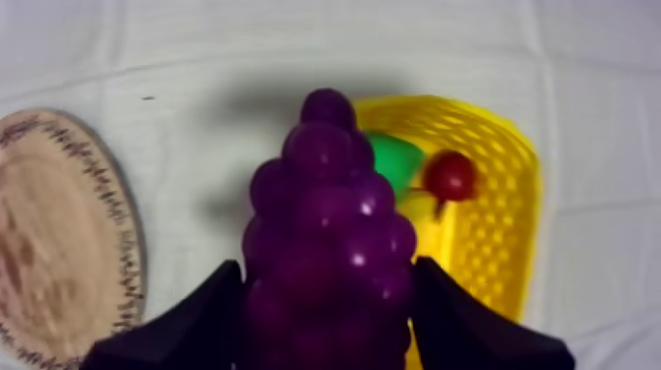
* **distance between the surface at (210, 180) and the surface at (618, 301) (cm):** 49.5
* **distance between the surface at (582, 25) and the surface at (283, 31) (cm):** 34.8
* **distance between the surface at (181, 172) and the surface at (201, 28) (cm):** 14.2
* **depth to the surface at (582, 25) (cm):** 36.2
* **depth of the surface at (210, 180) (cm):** 33.6
